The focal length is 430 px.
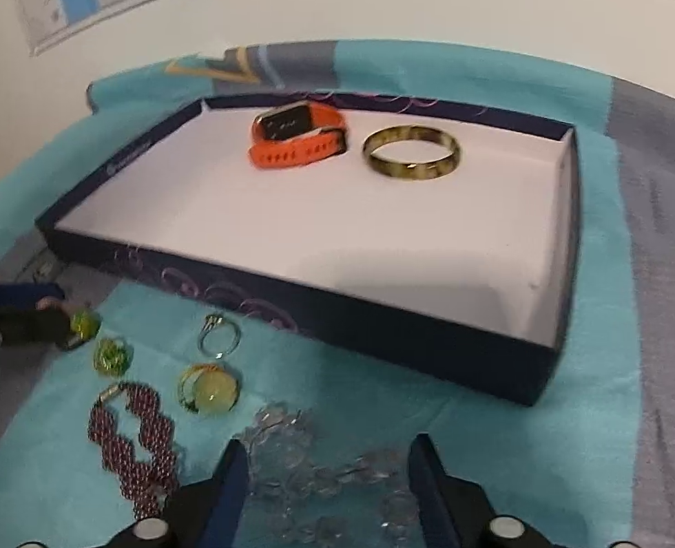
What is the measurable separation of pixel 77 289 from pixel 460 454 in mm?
222

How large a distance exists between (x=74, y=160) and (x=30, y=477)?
373 mm

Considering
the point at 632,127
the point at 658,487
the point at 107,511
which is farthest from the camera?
the point at 632,127

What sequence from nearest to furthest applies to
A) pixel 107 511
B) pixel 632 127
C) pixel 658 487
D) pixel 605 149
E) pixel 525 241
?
pixel 658 487 → pixel 107 511 → pixel 525 241 → pixel 605 149 → pixel 632 127

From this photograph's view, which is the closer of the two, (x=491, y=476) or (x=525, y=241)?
(x=491, y=476)

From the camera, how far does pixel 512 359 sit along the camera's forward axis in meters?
0.119

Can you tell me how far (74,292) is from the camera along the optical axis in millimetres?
215

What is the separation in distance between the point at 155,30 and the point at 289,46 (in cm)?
21.7

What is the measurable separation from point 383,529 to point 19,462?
0.159 meters

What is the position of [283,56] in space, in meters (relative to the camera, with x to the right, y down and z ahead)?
(-0.054, -0.232, 0.401)

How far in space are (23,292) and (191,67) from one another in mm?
377

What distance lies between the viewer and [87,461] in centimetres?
13.4

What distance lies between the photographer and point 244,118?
1.090 ft

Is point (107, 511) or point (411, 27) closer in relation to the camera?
point (107, 511)

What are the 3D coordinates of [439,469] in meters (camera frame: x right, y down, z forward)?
(0.025, 0.046, 0.090)

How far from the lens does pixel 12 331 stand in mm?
153

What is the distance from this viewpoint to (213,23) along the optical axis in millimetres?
423

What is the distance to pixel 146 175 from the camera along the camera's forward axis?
11.88 inches

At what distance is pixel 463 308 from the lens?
16.6cm

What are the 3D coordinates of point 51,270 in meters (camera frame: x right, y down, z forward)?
(-0.191, -0.010, 0.238)

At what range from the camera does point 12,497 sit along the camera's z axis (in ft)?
0.398

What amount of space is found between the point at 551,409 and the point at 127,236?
24.8cm

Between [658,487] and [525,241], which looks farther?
[525,241]
